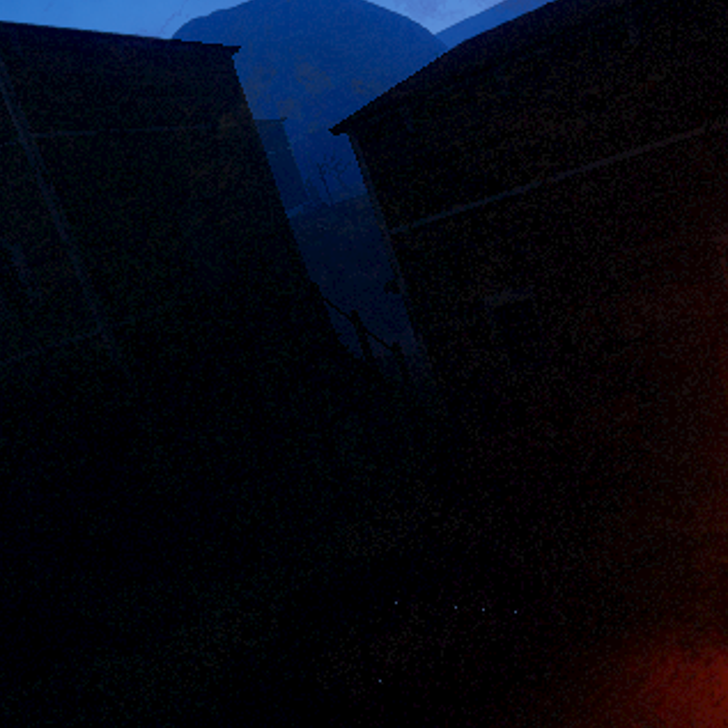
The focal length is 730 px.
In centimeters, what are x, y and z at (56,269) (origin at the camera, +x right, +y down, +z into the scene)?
(-628, -195, 1521)

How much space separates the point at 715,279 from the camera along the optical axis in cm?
1178

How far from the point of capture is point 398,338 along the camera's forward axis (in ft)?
108

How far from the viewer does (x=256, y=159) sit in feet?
68.9

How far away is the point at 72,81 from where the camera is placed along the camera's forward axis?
618 inches

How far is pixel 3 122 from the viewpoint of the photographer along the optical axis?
47.7 ft

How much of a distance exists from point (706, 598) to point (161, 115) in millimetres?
15646

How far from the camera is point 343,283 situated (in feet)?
122

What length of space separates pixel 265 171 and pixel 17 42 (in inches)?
308

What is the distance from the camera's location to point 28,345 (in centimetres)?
1626

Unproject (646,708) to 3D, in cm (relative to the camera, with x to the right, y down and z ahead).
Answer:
(281, 340, 722)

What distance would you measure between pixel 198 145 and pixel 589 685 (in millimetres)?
15773

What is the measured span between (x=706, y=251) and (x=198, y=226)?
1578 centimetres

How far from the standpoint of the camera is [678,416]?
12.8 metres

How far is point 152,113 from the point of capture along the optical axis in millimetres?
17674

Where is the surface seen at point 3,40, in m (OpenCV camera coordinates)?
(-6.99, -6.32, 14.43)

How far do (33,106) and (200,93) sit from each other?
5597 mm

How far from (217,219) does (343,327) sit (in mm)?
17857
